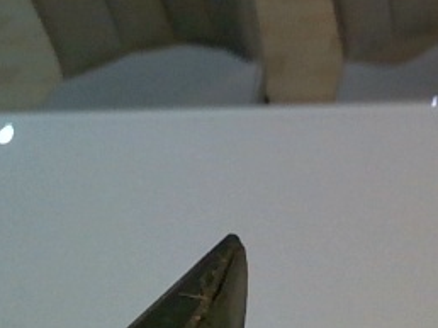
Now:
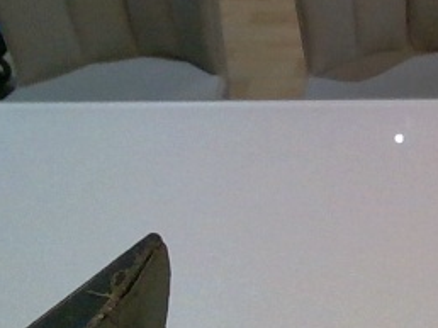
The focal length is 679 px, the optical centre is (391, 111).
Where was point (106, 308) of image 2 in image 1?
on the gripper
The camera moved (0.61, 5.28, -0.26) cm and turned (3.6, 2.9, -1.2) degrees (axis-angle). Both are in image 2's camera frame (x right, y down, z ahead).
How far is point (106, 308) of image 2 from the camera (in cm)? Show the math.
Same point in image 1: it moves with the camera, so can't triangulate
Depth ≈ 8.1 cm
